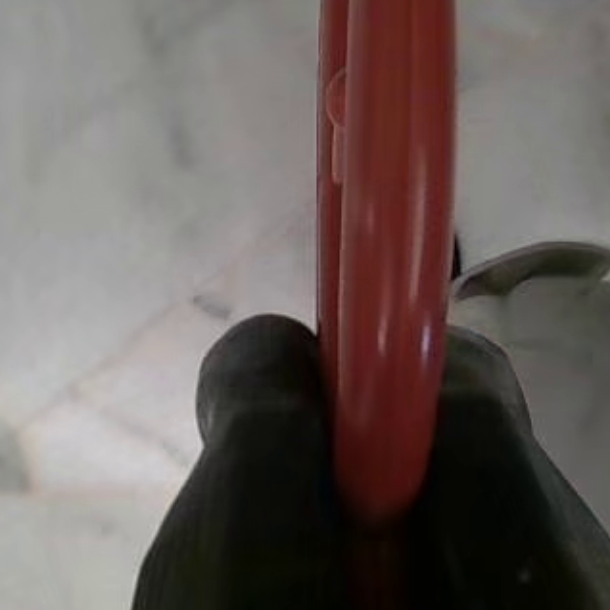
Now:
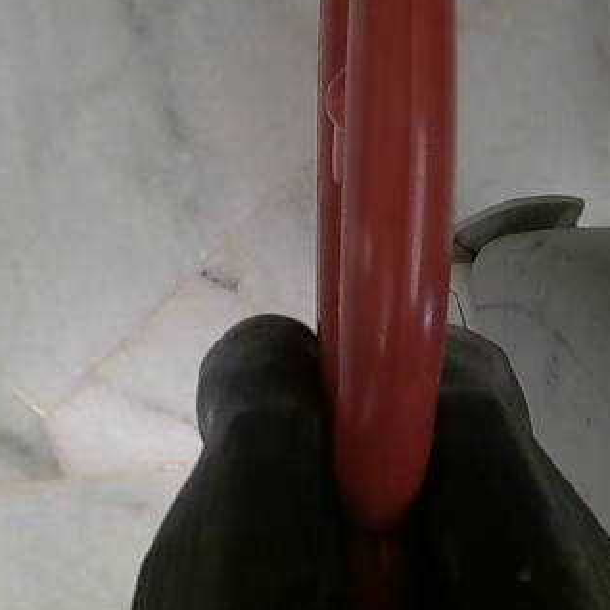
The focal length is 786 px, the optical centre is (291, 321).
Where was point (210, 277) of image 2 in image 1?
[202, 303]
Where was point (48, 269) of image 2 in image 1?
[38, 280]
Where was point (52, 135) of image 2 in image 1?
[55, 145]
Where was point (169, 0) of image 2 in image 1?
[188, 24]
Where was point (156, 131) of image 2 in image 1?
[161, 152]
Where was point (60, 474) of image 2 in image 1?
[28, 488]
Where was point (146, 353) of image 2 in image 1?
[130, 374]
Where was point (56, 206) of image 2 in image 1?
[52, 217]
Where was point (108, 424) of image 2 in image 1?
[83, 442]
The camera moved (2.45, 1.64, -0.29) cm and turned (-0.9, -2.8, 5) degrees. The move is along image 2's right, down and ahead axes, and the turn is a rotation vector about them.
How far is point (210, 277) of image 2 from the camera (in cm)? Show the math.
Match in image 1: (202, 303)
Lens distortion: small
Corrected for the turn = (202, 303) rotated by (0.9, 2.8, -5) degrees = (239, 297)
Disparity in x = 239 − 210 = 29 px
Pixels from centre = 239 − 291 = -52 px
Depth = (focal length × move right − pixels from centre × move ahead) / disparity = (786 × 2.45 − (-52) × (-0.29)) / 29 = (1925.7 − 15.08) / 29 = 1910.62 / 29 = 65.9 cm
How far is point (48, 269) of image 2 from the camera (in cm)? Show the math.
Match in image 1: (38, 280)
Lens distortion: small
Corrected for the turn = (38, 280) rotated by (0.9, 2.8, -5) degrees = (76, 289)
Disparity in x = 76 − 48 = 28 px
Pixels from centre = 76 − 291 = -215 px
Depth = (focal length × move right − pixels from centre × move ahead) / disparity = (786 × 2.45 − (-215) × (-0.29)) / 28 = (1925.7 − 62.35) / 28 = 1863.35 / 28 = 66.5 cm
